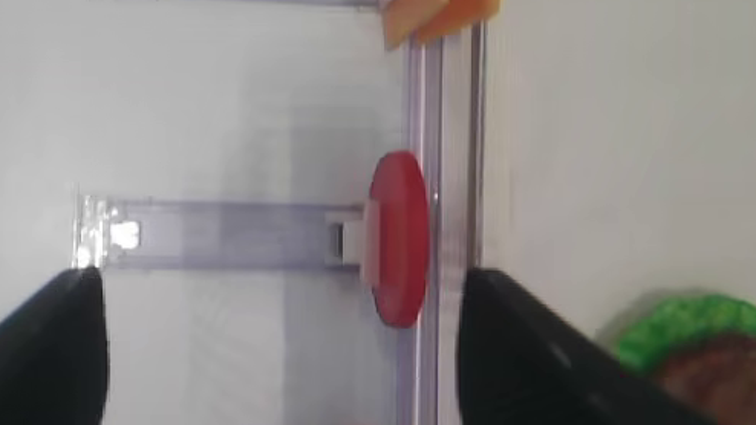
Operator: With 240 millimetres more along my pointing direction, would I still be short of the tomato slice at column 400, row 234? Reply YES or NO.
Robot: NO.
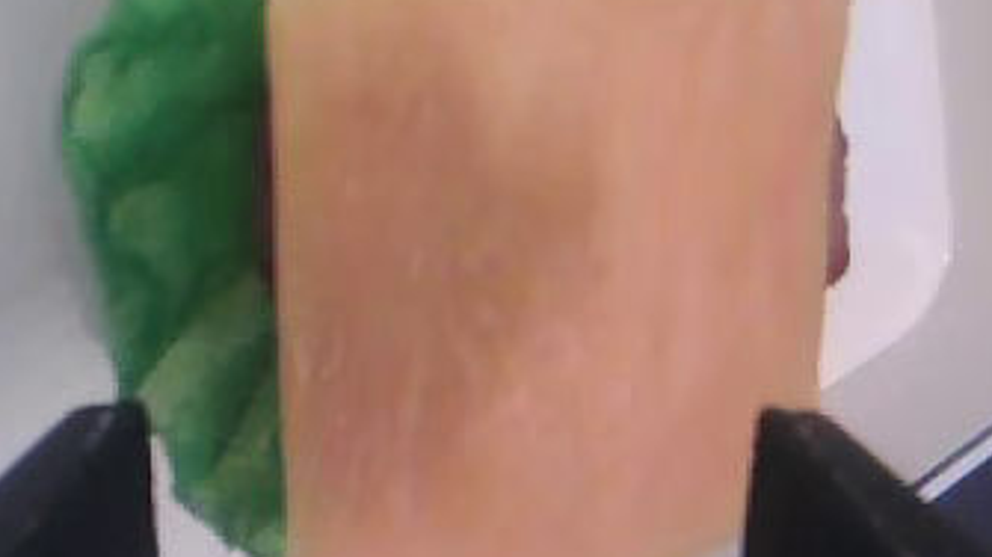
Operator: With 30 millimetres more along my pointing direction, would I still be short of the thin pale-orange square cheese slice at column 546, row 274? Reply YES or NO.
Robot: YES.
